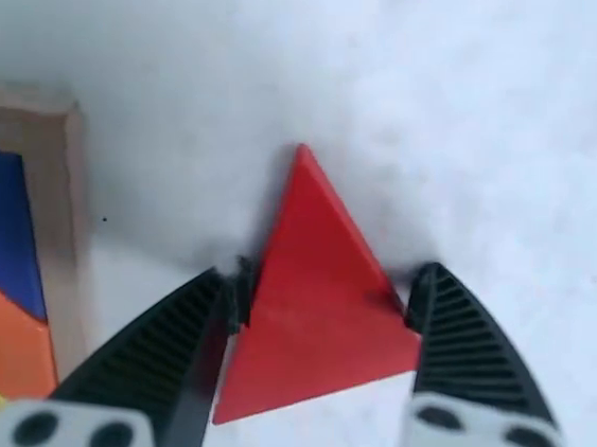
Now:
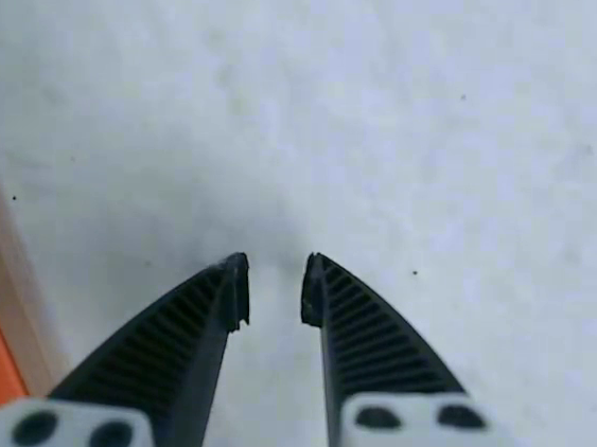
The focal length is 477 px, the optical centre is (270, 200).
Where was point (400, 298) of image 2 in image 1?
hidden
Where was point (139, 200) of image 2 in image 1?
[231, 242]
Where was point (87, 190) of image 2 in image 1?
[176, 216]
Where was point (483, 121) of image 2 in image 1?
out of view
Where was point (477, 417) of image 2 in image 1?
on the gripper
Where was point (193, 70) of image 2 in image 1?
[356, 142]
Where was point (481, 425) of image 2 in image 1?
on the gripper
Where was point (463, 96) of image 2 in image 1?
out of view
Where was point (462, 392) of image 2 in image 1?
on the gripper
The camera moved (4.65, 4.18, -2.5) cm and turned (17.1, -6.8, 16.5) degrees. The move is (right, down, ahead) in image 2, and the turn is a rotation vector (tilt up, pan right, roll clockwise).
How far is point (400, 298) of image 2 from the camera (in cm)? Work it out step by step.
Match in image 1: hidden, so can't triangulate
Depth by eye ≈ 13.4 cm
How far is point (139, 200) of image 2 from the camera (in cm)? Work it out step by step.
Match in image 1: (231, 242)
Lens distortion: small
With the camera's turn undone = (231, 242) rotated by (-17.1, 6.8, -16.5) degrees = (323, 394)
Shift in y = 394 − 200 = 194 px
Pixels from centre = 394 − 200 = 194 px
Depth = (focal length × move down − pixels from centre × move ahead) ÷ shift = (477 × 4.18 − 194 × (-2.5)) ÷ 194 = (1993.86 − (-485)) ÷ 194 = 2478.86 ÷ 194 = 12.8 cm
